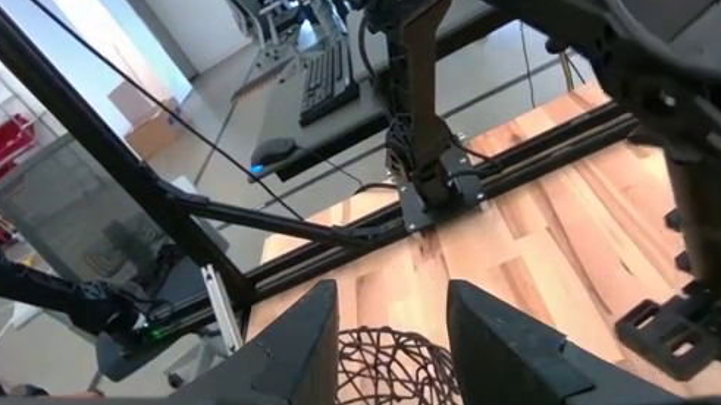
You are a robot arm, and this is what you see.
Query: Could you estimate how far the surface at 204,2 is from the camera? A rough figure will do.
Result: 5.34 m
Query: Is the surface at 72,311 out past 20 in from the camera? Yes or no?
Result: Yes
